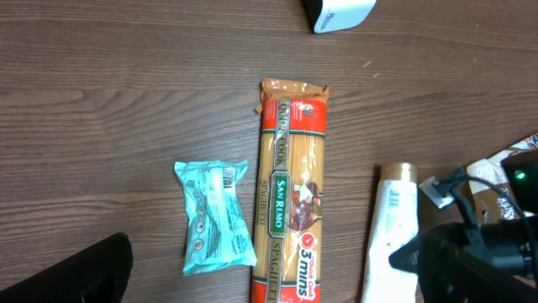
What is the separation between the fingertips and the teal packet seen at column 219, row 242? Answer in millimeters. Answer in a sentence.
The Euclidean distance from the gripper fingertips to the teal packet seen at column 219, row 242 is 228 millimeters.
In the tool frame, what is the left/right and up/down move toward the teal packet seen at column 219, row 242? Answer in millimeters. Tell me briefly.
You'd move 56 millimeters left and 153 millimeters down.
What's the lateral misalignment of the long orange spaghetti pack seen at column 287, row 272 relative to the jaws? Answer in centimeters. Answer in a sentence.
The side offset from the fingertips to the long orange spaghetti pack seen at column 287, row 272 works out to 2.0 centimeters right.
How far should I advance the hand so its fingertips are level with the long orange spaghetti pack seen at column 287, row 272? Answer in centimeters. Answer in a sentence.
In the pointing direction, the distance still to close between the jaws and the long orange spaghetti pack seen at column 287, row 272 is 14.9 centimeters.
